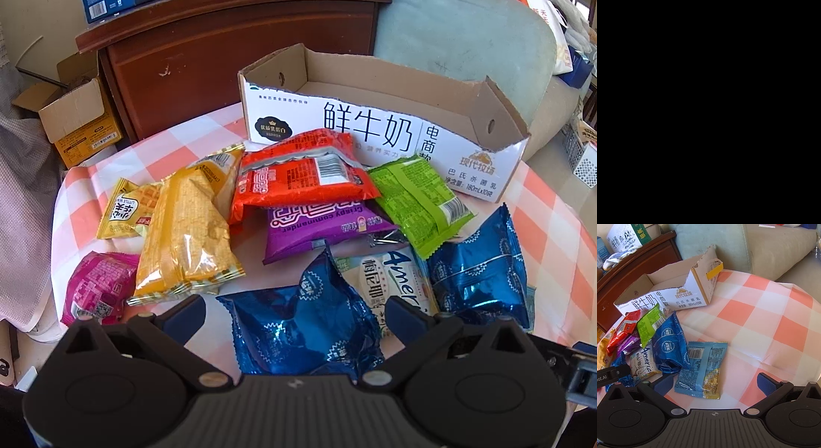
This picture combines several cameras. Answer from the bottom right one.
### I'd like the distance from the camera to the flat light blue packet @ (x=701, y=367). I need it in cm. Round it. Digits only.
18

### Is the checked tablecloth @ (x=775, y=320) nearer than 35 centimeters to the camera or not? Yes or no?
Yes.

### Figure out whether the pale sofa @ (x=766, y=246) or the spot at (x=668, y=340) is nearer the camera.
spot at (x=668, y=340)

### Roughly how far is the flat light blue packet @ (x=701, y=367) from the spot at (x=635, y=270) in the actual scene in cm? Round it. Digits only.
44

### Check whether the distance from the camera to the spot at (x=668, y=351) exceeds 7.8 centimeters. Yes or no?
Yes.

